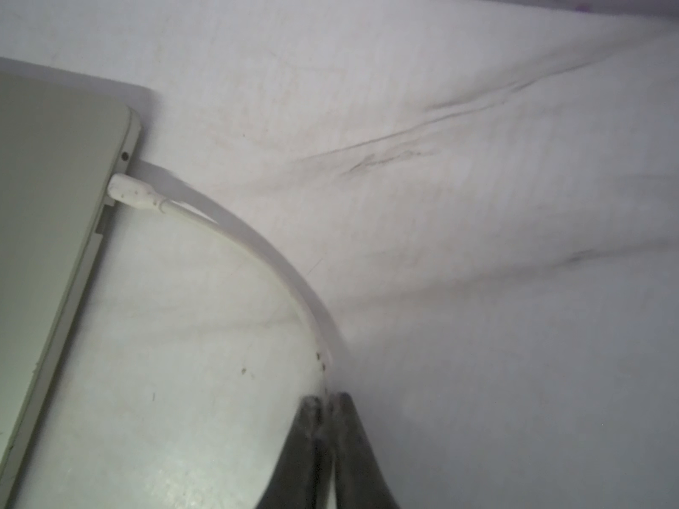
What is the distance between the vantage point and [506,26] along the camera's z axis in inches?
4.18

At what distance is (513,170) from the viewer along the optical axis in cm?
9.9

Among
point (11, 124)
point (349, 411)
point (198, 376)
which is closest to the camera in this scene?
point (349, 411)

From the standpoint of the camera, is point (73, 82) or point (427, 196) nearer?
point (427, 196)

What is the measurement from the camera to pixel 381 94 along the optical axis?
11.0 centimetres

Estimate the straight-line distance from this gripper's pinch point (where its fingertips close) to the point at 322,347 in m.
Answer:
0.019

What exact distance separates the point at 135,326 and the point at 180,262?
3.1 cm

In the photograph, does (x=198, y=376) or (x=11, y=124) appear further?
(x=11, y=124)

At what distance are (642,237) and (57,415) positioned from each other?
21.9cm

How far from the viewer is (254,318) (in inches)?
4.16

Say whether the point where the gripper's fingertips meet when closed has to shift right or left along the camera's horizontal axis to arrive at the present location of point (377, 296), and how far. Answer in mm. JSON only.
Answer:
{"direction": "right", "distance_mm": 18}

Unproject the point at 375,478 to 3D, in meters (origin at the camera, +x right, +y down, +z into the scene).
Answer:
(0.008, 0.045, 0.063)

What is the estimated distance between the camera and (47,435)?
0.111 metres

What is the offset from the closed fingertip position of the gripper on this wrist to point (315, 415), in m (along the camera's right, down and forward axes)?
(-0.003, -0.004, -0.010)

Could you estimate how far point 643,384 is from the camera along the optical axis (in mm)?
86

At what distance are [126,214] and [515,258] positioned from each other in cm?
15.2

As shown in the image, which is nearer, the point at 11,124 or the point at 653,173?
the point at 653,173

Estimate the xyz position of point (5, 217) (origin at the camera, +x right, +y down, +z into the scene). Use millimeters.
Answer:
(-148, -15, 118)

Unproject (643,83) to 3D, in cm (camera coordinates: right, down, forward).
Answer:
(9.7, -5.1, 9.7)

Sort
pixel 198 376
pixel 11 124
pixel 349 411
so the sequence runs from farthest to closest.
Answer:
pixel 11 124, pixel 198 376, pixel 349 411

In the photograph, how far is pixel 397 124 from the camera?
107 mm

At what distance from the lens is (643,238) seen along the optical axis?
0.298 feet

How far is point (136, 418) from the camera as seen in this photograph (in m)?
0.107

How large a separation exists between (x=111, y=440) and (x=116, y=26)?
0.590 ft

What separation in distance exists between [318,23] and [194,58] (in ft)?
0.193

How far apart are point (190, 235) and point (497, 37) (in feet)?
0.446

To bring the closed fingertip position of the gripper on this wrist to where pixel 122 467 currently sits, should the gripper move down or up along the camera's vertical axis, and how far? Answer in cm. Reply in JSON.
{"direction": "down", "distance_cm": 2.7}
